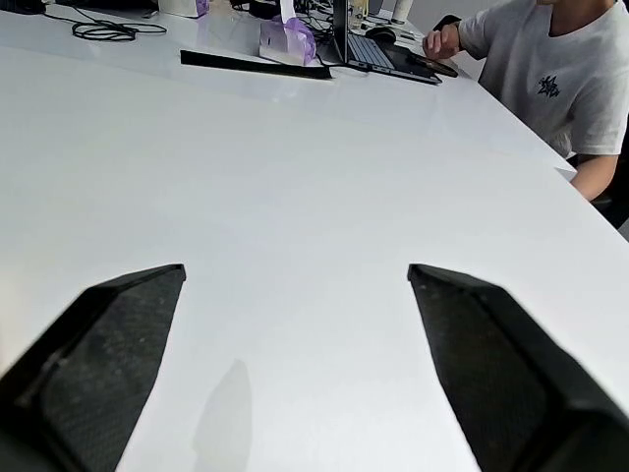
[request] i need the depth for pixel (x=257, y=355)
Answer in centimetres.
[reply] I'd estimate 17.7 cm.
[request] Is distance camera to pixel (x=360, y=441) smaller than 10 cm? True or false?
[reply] False.
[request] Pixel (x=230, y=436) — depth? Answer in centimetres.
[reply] Its depth is about 14.6 cm.
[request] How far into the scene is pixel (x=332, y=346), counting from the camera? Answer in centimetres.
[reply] It's about 19.1 cm away.
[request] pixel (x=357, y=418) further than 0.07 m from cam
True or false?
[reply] True.
